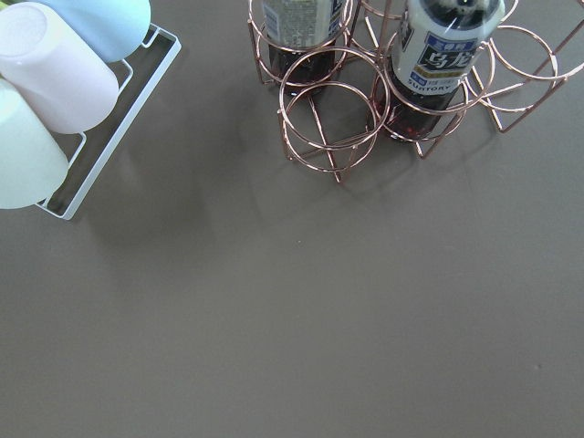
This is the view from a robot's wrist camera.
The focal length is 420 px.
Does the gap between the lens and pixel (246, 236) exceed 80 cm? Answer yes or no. No.
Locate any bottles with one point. (444, 54)
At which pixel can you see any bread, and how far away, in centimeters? I can't see the bread here.
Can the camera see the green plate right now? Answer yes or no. No.
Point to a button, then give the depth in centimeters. I can't answer that: there isn't a button in the photo.
